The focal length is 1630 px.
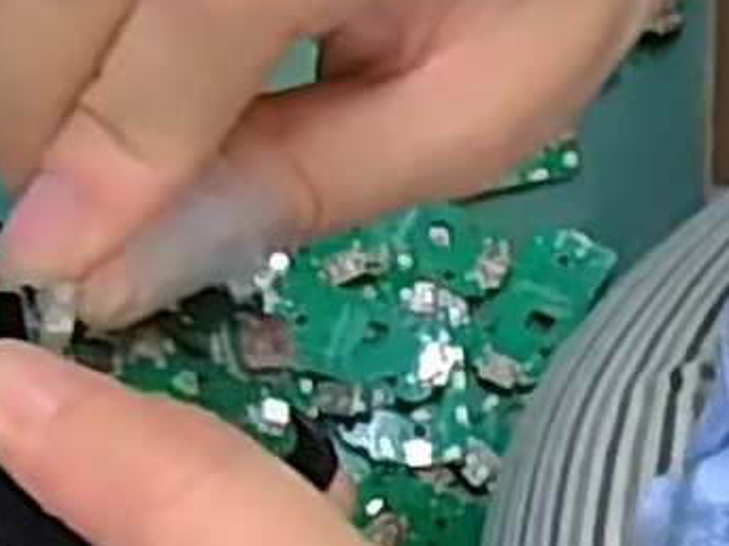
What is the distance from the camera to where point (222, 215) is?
0.20 metres

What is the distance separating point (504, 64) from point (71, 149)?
60 millimetres

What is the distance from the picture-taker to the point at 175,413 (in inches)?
7.04

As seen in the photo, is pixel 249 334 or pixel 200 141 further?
pixel 249 334

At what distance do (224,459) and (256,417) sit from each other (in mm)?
28

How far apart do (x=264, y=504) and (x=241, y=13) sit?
0.171 feet

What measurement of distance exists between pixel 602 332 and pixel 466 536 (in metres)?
0.16

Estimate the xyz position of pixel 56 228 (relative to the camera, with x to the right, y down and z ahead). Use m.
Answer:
(-0.036, -0.005, 0.189)

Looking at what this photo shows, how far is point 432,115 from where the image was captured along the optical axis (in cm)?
21.1

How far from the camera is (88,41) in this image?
181mm

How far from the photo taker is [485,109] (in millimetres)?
214

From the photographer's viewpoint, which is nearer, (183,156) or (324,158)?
(183,156)

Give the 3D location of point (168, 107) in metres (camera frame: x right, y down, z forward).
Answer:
(-0.022, -0.018, 0.180)

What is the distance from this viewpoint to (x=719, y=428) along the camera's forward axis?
0.951ft

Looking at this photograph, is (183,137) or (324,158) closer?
(183,137)

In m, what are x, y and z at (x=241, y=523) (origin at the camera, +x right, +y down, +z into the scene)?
(-0.013, 0.026, 0.170)

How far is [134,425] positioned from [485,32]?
72 mm

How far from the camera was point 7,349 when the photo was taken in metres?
0.18

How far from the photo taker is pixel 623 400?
0.38 metres

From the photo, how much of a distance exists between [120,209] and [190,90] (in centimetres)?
1.7

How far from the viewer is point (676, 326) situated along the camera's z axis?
1.219 ft
